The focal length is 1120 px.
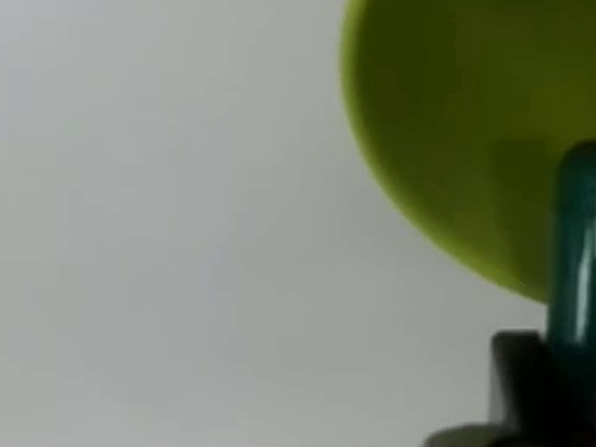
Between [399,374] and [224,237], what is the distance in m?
0.069

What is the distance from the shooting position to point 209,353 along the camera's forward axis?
0.359 meters

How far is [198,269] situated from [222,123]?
5.7 centimetres

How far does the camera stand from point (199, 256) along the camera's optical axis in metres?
0.330

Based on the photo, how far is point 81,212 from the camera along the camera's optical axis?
332 millimetres

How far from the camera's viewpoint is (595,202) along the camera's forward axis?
0.502ft

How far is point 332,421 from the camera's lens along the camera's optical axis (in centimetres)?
36.4

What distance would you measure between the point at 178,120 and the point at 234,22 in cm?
3.7

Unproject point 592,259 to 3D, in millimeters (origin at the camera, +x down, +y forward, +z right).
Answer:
(5, 153, 41)

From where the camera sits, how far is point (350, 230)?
0.307 metres

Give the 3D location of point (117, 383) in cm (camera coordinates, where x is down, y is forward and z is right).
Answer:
(5.5, 38.3, -6.0)

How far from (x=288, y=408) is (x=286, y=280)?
5.9cm

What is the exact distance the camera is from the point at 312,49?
0.272 m

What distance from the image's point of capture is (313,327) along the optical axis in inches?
13.24

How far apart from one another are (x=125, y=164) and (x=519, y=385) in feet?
0.618

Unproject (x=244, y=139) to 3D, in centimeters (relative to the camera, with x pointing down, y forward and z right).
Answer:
(-2.2, 29.6, -1.4)

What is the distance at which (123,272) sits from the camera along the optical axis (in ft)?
1.132
